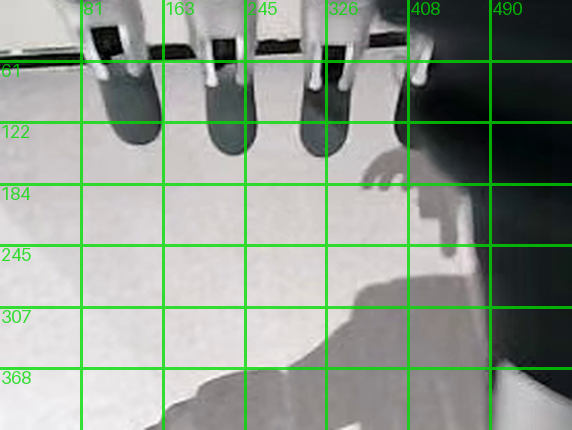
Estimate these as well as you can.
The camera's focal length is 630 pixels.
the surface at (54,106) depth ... 0.645 m.
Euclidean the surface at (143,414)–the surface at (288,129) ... 0.316 m.
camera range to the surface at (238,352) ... 0.564 m.
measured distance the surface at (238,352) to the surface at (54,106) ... 0.296 m.
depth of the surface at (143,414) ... 0.529 m.
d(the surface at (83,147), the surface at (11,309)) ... 0.169 m.
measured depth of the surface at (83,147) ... 0.630 m.
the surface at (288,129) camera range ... 0.667 m.
